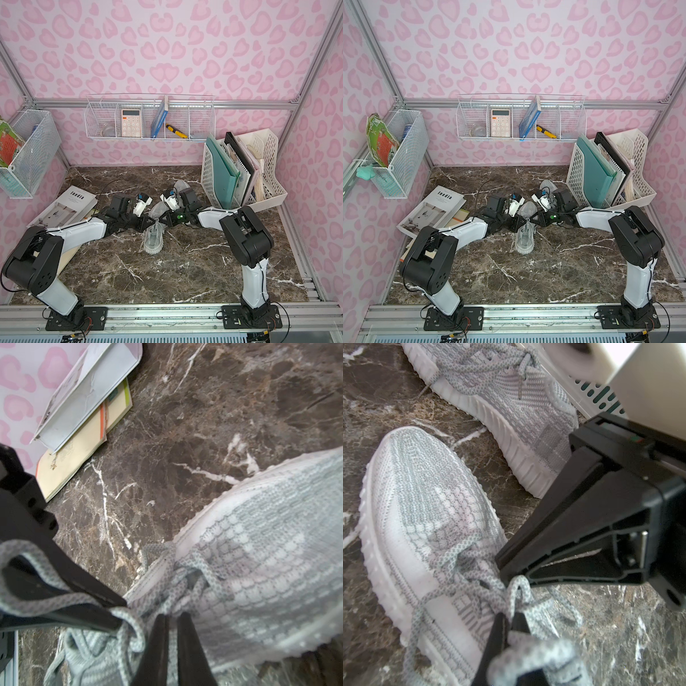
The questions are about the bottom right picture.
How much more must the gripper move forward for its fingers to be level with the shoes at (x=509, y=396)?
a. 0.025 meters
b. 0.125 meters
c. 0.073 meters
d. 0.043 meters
b. 0.125 meters
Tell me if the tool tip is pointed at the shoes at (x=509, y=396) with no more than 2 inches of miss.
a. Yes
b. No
b. No
